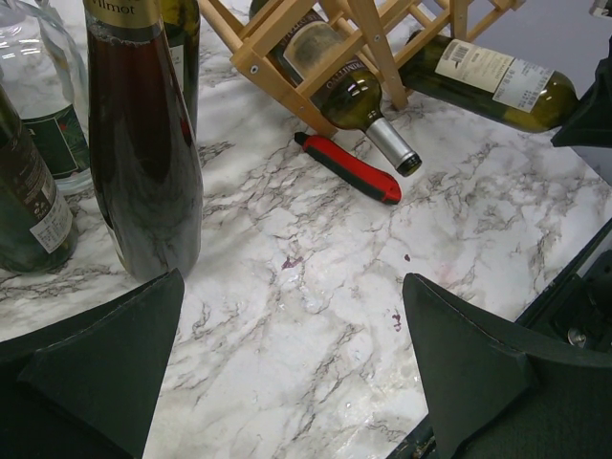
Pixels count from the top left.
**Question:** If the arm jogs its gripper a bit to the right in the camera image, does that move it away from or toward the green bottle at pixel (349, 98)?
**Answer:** Toward

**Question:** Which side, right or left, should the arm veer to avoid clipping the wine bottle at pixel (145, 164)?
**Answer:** Right

